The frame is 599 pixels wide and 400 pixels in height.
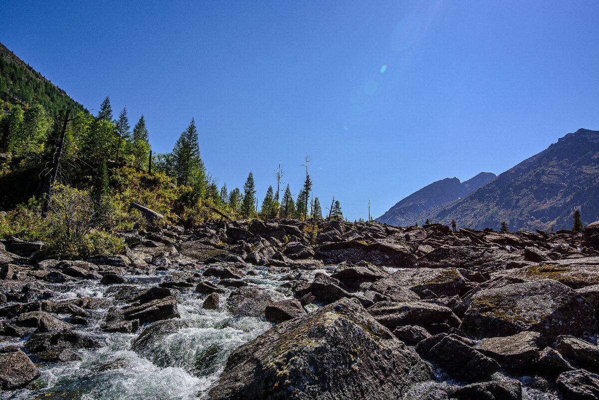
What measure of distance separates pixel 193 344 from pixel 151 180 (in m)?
38.7

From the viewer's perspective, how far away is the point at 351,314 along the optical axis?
465 cm

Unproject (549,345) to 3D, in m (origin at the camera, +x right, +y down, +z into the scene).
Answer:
(4.59, 2.68, 4.74)

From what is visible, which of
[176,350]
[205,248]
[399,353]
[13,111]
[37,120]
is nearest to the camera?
[399,353]

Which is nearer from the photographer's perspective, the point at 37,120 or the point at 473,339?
the point at 473,339

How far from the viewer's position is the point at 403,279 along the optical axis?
1060 cm

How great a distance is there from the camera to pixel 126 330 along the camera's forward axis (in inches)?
256

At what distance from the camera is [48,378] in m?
4.45

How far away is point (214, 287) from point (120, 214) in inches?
575

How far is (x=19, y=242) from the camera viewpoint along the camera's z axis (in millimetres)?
14711

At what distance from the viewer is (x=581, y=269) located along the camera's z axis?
7328 millimetres

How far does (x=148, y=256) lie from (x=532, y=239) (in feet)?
109

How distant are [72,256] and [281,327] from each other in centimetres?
1520

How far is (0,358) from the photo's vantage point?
14.2 feet

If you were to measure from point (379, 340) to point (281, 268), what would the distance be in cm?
1271

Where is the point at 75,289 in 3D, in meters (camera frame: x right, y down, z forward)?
(-8.45, 3.38, 9.71)

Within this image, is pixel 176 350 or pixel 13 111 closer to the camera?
pixel 176 350

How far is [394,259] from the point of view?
57.8ft

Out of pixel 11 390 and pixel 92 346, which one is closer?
pixel 11 390

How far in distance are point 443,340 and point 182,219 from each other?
1340 inches

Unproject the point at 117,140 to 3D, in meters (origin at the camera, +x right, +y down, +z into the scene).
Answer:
(-40.62, -13.34, 57.41)

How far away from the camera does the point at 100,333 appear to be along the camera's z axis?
6.36m

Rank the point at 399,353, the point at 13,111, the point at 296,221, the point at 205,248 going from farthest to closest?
the point at 13,111, the point at 296,221, the point at 205,248, the point at 399,353
